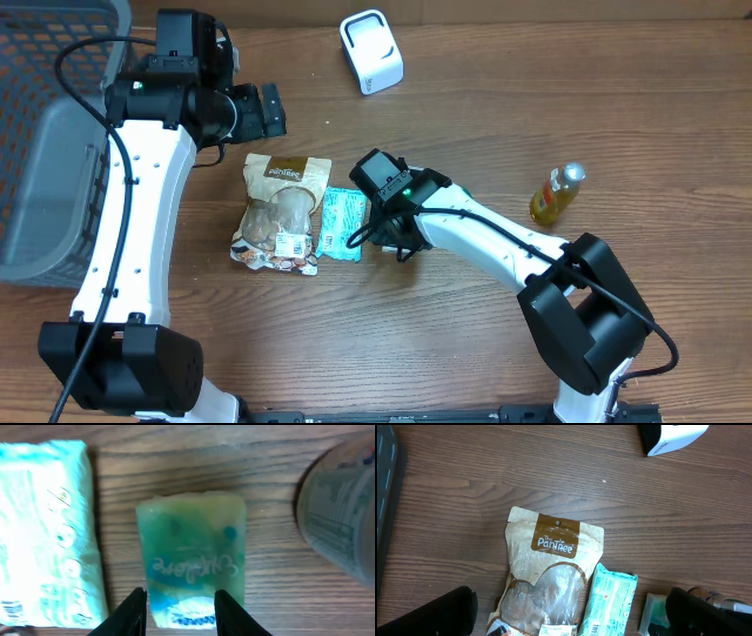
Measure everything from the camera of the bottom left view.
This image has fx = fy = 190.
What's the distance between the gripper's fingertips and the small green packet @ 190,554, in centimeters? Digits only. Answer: 2.4
